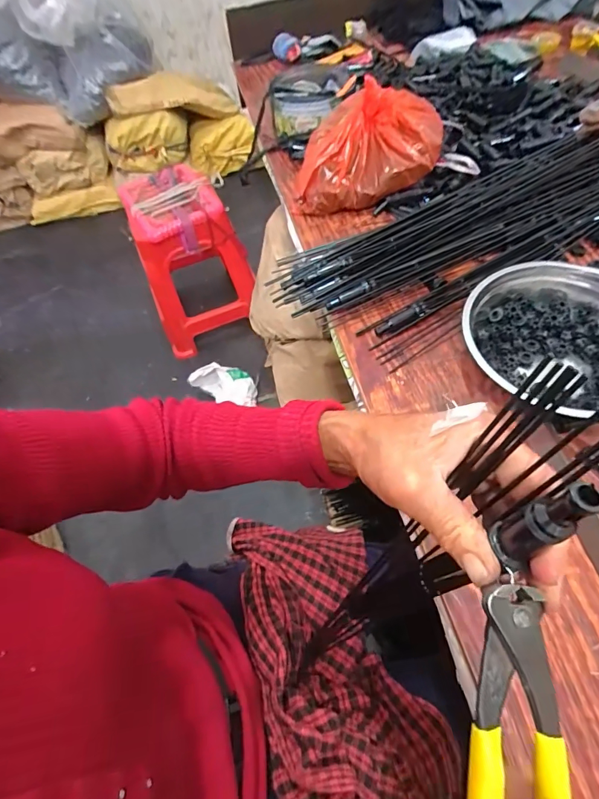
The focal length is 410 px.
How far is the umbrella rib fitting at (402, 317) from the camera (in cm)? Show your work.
Edge pixels: (375, 334), (426, 307)
Real size ≈ 8.1 cm
Size in pixels = √((426 − 375)² + (334 − 307)²) = 58 px
Depth = focal length × real size ÷ size in pixels = 410 × 8.1 ÷ 58 = 57.3 cm
